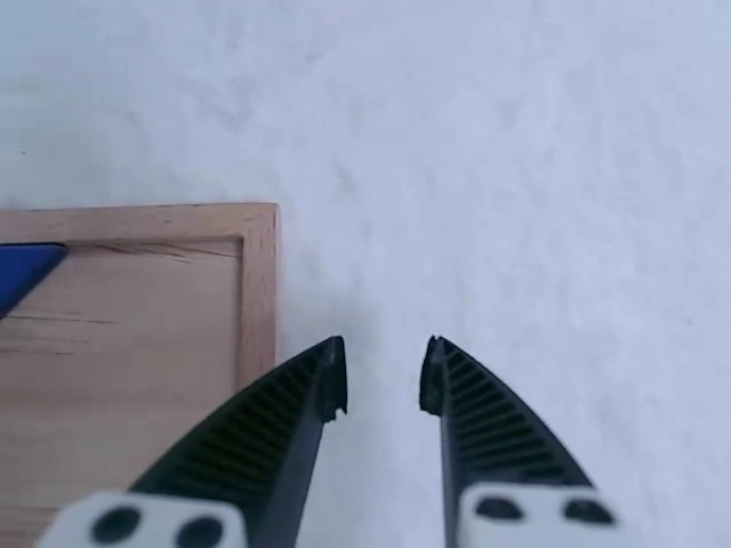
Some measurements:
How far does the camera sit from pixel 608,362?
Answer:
Around 15.3 cm.
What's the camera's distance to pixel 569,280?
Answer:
Around 15.4 cm.
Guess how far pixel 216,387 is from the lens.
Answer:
Around 14.9 cm.
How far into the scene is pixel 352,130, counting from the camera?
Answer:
Around 15.6 cm.
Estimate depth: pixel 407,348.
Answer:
Around 15.2 cm.
